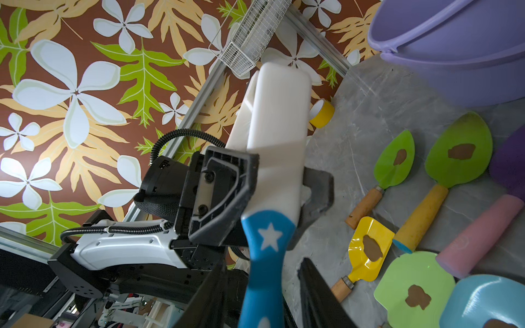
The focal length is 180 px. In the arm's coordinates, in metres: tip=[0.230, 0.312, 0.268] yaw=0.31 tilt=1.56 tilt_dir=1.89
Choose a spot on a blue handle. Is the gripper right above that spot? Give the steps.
Blue handle: at (268, 228)
Going straight down, the gripper lands at: (262, 268)
Gap right in the image ≈ 0.016 m
Gap up in the image ≈ 0.010 m
Image right, in the arm's axes = (cos(yaw), sin(yaw)) = (cos(0.31), sin(0.31)) = (0.952, 0.305)
Image up, in the arm's axes = (-sin(yaw), cos(yaw)) = (-0.305, 0.952)
Move = gap right × image right + gap up × image up = 0.016 × (0.952, 0.305) + 0.010 × (-0.305, 0.952) = (0.012, 0.014) m
Target = tip + move = (0.230, 0.312) + (0.012, 0.014) = (0.242, 0.326) m
Length of the move = √(0.012² + 0.014²) = 0.018 m
Lined up (within 0.02 m)? 0.018 < 0.02, so yes
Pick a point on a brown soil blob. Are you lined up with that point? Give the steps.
Brown soil blob: at (462, 152)
Going straight down, the gripper lands at: (262, 268)
Gap right in the image ≈ 0.152 m
Gap up in the image ≈ 0.184 m
Image right, in the arm's axes = (cos(yaw), sin(yaw)) = (cos(0.31), sin(0.31)) = (0.952, 0.305)
Image up, in the arm's axes = (-sin(yaw), cos(yaw)) = (-0.305, 0.952)
Move = gap right × image right + gap up × image up = 0.152 × (0.952, 0.305) + 0.184 × (-0.305, 0.952) = (0.089, 0.222) m
Target = tip + move = (0.230, 0.312) + (0.089, 0.222) = (0.319, 0.534) m
Length of the move = √(0.089² + 0.222²) = 0.239 m
Lined up (within 0.02 m)? 0.239 ≥ 0.02, so no
